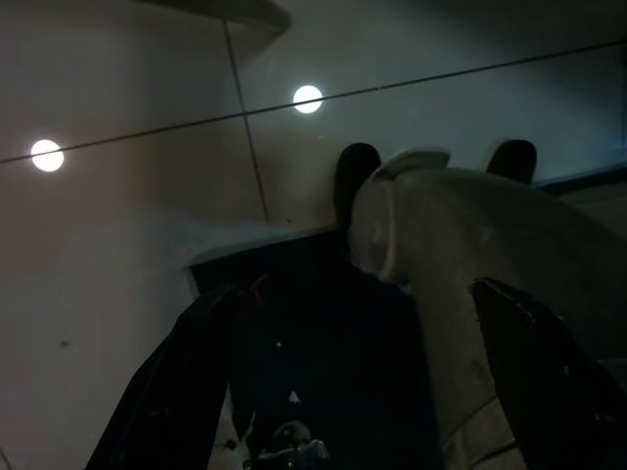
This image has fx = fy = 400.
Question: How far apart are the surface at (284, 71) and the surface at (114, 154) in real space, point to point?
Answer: about 27.8 centimeters

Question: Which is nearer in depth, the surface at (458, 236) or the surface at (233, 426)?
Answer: the surface at (458, 236)

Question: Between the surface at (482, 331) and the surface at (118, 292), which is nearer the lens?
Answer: the surface at (482, 331)

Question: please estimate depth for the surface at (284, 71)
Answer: about 57.6 centimeters

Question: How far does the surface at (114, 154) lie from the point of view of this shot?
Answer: about 58.5 centimeters

